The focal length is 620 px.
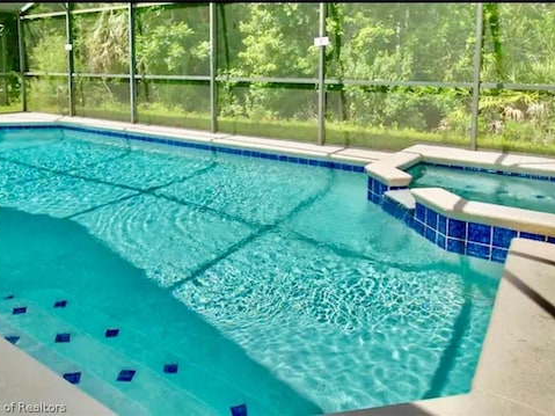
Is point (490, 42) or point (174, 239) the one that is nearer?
point (174, 239)

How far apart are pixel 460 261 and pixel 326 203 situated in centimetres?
199

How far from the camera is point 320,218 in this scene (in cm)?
584

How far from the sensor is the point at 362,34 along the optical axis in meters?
8.57

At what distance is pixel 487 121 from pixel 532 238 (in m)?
3.76

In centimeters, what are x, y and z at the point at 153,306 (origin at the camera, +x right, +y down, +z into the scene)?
(-76, 61, 375)

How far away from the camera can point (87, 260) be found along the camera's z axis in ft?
14.9

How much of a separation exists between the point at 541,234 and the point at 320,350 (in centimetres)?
207

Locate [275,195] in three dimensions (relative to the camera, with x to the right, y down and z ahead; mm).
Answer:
(-28, -141, 6814)

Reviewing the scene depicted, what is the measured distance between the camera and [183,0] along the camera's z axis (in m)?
9.83

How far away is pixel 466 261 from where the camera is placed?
472 cm

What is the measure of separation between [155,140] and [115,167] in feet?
6.28

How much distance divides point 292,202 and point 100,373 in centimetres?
383

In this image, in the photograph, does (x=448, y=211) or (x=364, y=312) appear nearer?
(x=364, y=312)

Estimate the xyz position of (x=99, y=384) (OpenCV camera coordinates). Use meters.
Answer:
(-0.82, 0.81, 2.78)

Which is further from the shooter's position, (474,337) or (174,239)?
(174,239)

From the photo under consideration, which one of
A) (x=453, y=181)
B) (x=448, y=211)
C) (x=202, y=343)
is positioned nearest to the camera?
(x=202, y=343)

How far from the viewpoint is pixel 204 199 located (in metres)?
6.50

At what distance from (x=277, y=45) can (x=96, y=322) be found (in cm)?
677

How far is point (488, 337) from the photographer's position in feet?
9.19

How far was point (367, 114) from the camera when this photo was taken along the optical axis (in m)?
8.70

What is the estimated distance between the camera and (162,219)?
5702 mm

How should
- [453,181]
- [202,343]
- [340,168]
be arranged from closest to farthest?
1. [202,343]
2. [453,181]
3. [340,168]
